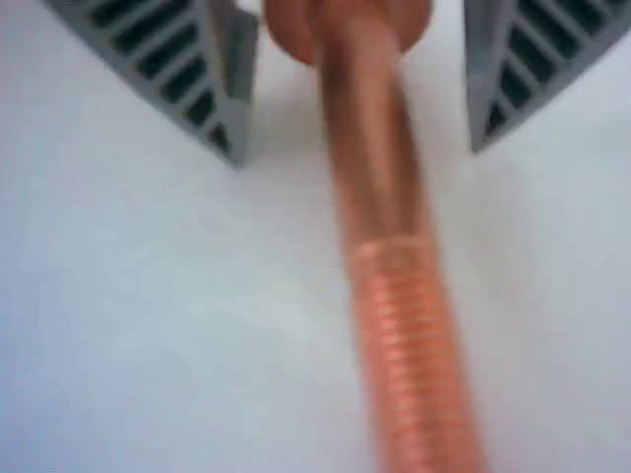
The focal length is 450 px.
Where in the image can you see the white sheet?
(138, 325)

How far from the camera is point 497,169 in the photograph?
0.332 ft

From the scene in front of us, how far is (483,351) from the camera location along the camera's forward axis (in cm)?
13.6

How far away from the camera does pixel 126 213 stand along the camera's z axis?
0.112 metres

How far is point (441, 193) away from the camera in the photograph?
0.105m

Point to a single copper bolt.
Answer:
(394, 297)

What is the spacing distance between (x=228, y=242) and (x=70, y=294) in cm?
5.5

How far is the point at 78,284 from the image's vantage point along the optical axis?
0.130 m

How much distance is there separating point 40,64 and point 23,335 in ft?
0.300

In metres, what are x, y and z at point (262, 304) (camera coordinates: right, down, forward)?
(-0.012, 0.022, 0.132)

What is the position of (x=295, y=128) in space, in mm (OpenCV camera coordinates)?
(-2, -23, 103)

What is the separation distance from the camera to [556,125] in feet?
0.329

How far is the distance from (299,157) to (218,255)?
1.42 inches

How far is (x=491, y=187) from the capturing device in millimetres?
103

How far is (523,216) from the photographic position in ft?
0.348

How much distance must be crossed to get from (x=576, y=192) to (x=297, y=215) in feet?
0.210
